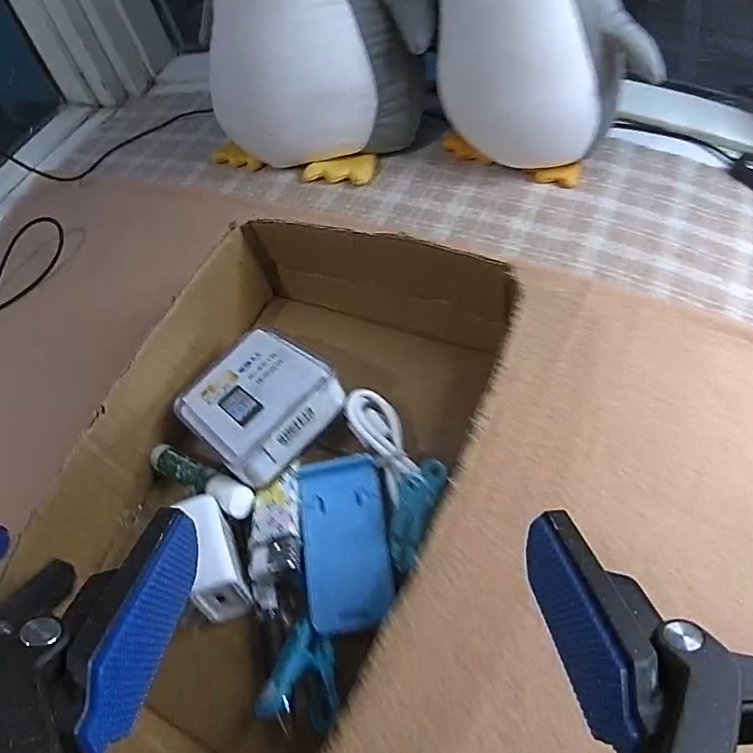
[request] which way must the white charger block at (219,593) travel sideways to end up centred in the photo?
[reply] right
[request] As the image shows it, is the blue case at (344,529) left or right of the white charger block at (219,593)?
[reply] right
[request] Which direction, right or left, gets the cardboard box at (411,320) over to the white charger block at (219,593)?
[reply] left
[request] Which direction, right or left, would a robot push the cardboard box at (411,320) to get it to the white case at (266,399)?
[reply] left
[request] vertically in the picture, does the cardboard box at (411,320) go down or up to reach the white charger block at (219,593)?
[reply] down
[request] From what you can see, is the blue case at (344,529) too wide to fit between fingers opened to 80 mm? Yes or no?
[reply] no
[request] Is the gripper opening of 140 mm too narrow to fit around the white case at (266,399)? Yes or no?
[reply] no
